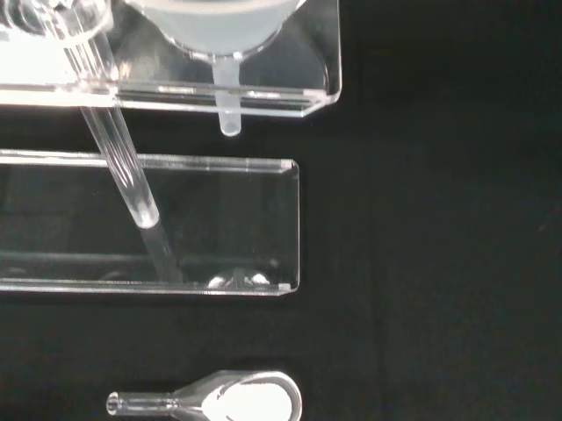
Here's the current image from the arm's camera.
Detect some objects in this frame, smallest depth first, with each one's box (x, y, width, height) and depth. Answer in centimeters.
- white plastic funnel: [126, 0, 180, 136], 16.2 cm
- clear acrylic stand: [0, 0, 341, 295], 18.6 cm

